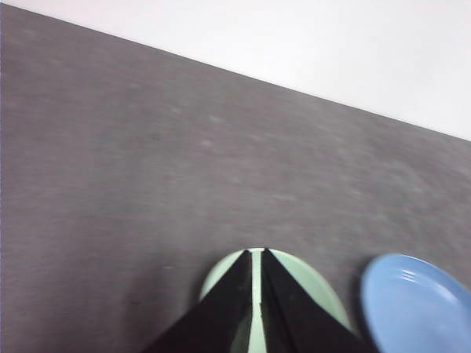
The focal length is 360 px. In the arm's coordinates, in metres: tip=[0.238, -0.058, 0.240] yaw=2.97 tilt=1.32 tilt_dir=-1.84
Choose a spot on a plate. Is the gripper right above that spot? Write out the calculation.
Plate: at (425, 307)
Going straight down, the gripper lands: below the picture
Gap right in the picture ≈ 0.304 m
Gap up in the picture ≈ 0.186 m
Picture right, in the arm's axes = (cos(yaw), sin(yaw)) = (cos(2.97), sin(2.97)) = (-0.985, 0.171)
Picture up, in the arm's axes = (-sin(yaw), cos(yaw)) = (-0.171, -0.985)
Move = gap right · picture right + gap up · picture up = 0.304 · (-0.985, 0.171) + 0.186 · (-0.171, -0.985) = (-0.331, -0.131) m
New position = tip + move = (0.238, -0.058) + (-0.331, -0.131) = (-0.093, -0.189) m
Distance to move = √((-0.331)² + (-0.131)²) = 0.356 m
Lined up (within 0.02 m)? 0.356 ≥ 0.02, so no
